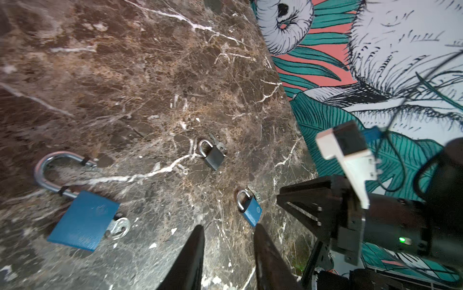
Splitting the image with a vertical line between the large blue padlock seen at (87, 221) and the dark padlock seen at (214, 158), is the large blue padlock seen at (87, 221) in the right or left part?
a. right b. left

b

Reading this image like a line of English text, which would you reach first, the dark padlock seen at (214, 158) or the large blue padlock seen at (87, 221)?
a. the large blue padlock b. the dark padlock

a

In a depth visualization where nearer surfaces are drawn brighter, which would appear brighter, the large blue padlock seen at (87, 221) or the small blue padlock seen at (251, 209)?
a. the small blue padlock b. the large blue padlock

b

